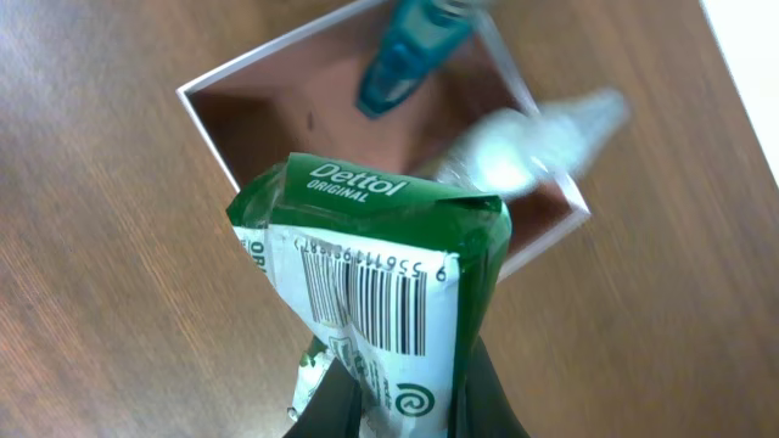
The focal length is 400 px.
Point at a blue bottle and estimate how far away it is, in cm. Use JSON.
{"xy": [431, 26], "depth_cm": 20.3}
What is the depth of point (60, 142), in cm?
27.8
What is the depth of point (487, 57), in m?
0.273
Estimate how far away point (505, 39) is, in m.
0.359
